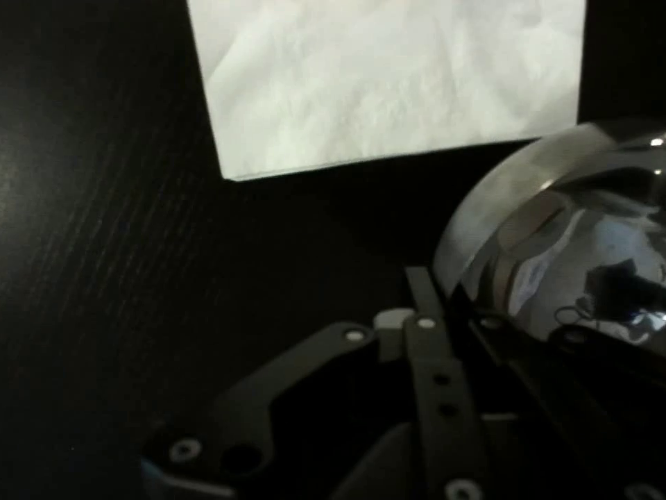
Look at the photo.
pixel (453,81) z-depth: 0.228 m
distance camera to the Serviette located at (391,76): 0.222 m
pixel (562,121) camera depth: 0.243 m
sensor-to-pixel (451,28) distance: 0.220 m
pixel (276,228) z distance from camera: 0.241 m
